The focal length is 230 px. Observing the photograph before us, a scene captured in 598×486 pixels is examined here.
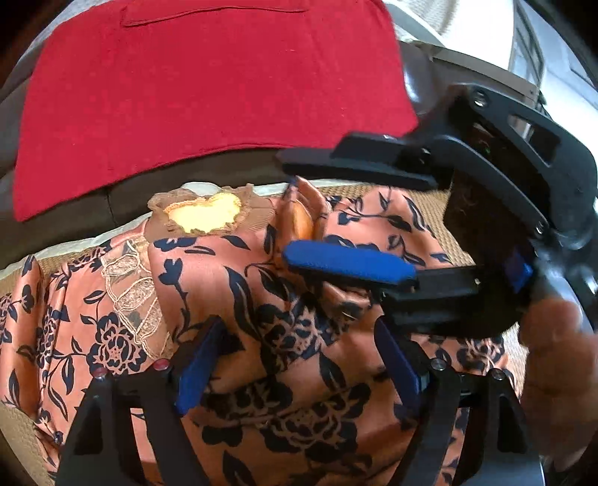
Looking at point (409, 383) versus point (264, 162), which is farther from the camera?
point (264, 162)

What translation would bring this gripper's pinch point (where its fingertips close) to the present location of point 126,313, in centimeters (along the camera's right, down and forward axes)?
(-14.9, 1.5, 2.4)

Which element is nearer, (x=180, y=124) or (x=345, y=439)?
(x=345, y=439)

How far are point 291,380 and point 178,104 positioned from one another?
0.383 meters

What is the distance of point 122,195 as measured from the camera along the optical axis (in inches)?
10.86

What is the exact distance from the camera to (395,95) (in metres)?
0.409

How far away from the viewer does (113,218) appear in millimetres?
282

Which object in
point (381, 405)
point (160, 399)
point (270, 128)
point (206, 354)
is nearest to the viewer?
point (160, 399)

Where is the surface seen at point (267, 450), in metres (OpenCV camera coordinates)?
(-0.017, 0.110, 0.095)

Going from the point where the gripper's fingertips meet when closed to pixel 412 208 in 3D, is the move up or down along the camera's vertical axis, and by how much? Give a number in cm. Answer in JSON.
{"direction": "up", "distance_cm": 8.6}

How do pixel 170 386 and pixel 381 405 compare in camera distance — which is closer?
pixel 170 386

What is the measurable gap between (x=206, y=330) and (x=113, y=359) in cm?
12.2

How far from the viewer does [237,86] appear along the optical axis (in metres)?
0.288

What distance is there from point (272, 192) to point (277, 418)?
29.7cm

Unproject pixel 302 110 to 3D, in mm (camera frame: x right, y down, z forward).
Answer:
(8, -249, 339)

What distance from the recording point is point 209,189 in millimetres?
306

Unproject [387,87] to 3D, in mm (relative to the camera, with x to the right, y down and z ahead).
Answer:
(207, -388, 395)

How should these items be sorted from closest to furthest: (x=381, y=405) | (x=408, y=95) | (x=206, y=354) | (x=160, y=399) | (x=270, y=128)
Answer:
(x=160, y=399) → (x=206, y=354) → (x=381, y=405) → (x=270, y=128) → (x=408, y=95)

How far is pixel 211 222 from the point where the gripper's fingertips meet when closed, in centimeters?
14.4

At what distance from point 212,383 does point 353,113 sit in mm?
464

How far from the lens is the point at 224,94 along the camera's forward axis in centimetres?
28.5

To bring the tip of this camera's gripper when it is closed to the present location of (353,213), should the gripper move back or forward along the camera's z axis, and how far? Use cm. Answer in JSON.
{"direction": "forward", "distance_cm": 11.1}

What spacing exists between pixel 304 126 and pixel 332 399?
38.3 cm

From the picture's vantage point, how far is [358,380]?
0.420 ft

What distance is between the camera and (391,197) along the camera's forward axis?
0.235 m

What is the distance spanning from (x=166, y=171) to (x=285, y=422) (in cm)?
34.7

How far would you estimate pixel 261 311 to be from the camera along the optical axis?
123 mm
